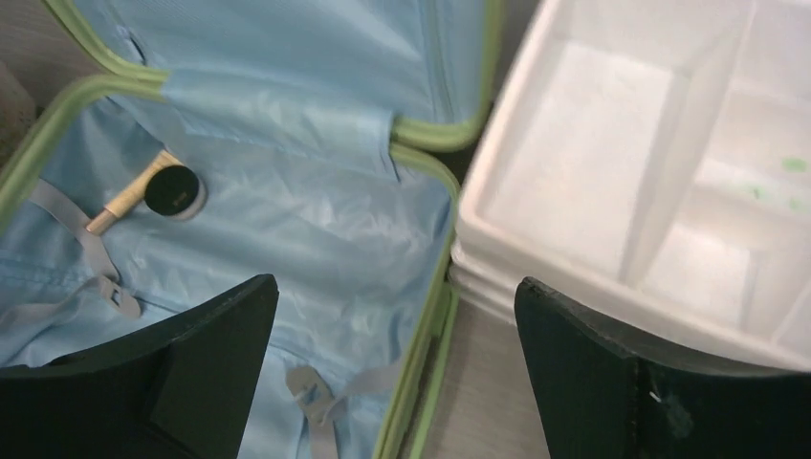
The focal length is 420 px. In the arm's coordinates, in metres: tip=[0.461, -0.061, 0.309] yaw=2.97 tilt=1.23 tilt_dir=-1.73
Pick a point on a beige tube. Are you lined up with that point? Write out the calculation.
Beige tube: at (125, 201)
Spot straight below the gripper: (407, 337)
Error right in the picture ≈ -0.321 m
Error up in the picture ≈ 0.165 m
Picture right, in the arm's axes = (cos(yaw), sin(yaw)) = (cos(2.97), sin(2.97)) = (-0.985, 0.171)
Picture up, in the arm's axes = (-sin(yaw), cos(yaw)) = (-0.171, -0.985)
Move = error right * picture right + error up * picture up = -0.321 * (-0.985, 0.171) + 0.165 * (-0.171, -0.985) = (0.288, -0.217) m
Target = tip + move = (0.461, -0.061) + (0.288, -0.217) = (0.749, -0.278) m
Length of the move = sqrt(0.288^2 + (-0.217)^2) = 0.361 m
Lined up (within 0.02 m)? 0.361 >= 0.02, so no
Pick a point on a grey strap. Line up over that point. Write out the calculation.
Grey strap: at (49, 198)
Spot straight below the gripper: (407, 337)
Error right in the picture ≈ -0.364 m
Error up in the picture ≈ 0.147 m
Picture right, in the arm's axes = (cos(yaw), sin(yaw)) = (cos(2.97), sin(2.97)) = (-0.985, 0.171)
Picture up, in the arm's axes = (-sin(yaw), cos(yaw)) = (-0.171, -0.985)
Move = error right * picture right + error up * picture up = -0.364 * (-0.985, 0.171) + 0.147 * (-0.171, -0.985) = (0.333, -0.207) m
Target = tip + move = (0.461, -0.061) + (0.333, -0.207) = (0.794, -0.268) m
Length of the move = sqrt(0.333^2 + (-0.207)^2) = 0.392 m
Lined up to begin with (within 0.02 m)? 0.392 >= 0.02, so no
